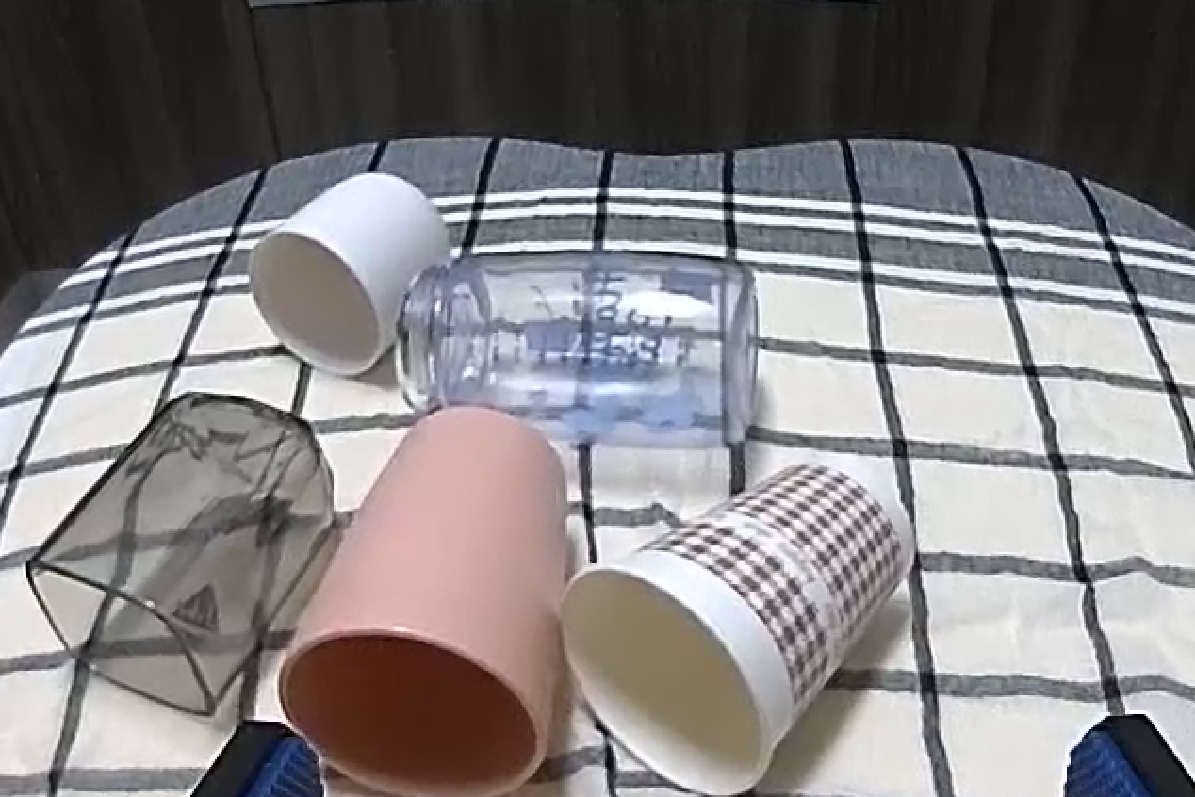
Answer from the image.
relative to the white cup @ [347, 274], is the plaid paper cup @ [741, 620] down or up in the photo down
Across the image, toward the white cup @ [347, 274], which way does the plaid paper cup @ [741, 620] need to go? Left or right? left
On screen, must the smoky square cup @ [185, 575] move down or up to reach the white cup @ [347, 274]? up
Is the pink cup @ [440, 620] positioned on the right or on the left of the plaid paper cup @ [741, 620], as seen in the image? left
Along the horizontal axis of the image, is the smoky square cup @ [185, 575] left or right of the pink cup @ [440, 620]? left
